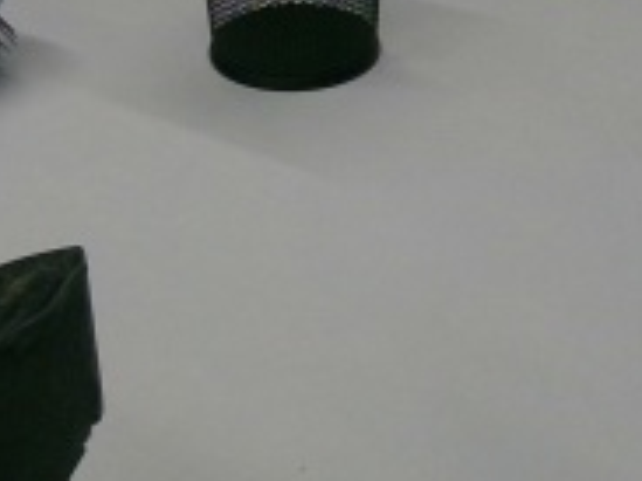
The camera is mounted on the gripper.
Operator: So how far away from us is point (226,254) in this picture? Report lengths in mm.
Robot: It's roughly 262mm from the lens.
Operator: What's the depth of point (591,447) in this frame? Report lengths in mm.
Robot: It's 196mm away.
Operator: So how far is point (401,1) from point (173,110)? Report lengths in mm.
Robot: They're about 159mm apart.
